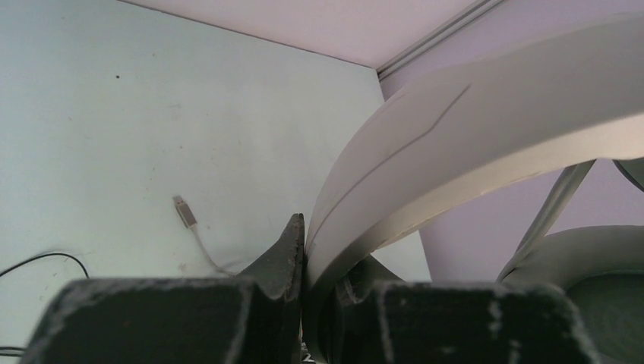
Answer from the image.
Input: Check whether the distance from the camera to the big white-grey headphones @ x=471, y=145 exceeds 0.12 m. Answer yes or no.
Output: no
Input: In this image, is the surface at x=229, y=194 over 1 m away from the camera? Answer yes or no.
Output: no
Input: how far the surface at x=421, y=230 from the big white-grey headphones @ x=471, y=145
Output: ~0.904 m
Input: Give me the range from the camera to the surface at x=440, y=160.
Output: ~0.063 m
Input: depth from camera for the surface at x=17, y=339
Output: ~0.350 m
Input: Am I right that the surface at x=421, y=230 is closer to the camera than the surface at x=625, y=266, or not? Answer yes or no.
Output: no
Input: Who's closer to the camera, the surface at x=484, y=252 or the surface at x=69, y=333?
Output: the surface at x=69, y=333
